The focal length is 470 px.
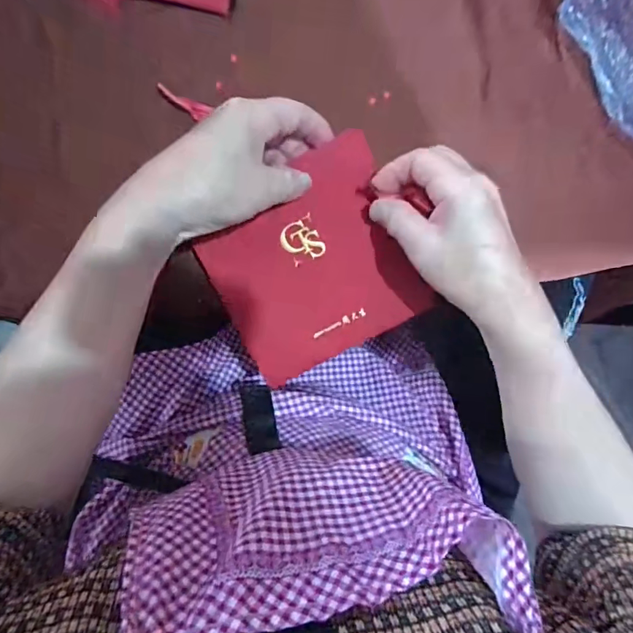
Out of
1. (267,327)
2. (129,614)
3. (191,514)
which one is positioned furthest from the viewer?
(267,327)

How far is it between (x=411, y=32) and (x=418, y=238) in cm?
19.7

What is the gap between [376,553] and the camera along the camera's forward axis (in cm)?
22.9

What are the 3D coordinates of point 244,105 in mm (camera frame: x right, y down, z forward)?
(-40, -118, 260)

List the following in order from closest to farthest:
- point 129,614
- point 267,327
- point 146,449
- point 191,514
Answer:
point 129,614 < point 191,514 < point 267,327 < point 146,449

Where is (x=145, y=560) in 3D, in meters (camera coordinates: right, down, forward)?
(-0.080, 0.114, 0.215)

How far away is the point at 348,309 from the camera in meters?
0.346

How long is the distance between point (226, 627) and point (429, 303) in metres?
0.239

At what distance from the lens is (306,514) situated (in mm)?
252

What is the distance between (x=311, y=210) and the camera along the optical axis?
326 mm

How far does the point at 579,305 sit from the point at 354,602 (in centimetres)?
33.6

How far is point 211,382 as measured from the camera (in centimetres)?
39.7

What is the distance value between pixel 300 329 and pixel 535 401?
167 mm

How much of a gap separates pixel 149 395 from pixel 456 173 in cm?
28.9

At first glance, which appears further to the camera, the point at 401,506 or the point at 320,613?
the point at 401,506

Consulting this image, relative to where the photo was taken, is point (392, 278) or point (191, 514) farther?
point (392, 278)

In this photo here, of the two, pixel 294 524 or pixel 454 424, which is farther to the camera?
pixel 454 424

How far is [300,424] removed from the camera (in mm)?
368

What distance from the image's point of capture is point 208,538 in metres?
0.240

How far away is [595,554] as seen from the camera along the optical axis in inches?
11.38

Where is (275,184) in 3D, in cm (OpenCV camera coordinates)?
(-2.5, -8.0, 28.3)

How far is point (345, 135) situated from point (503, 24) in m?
0.167

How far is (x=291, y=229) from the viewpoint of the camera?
1.080ft
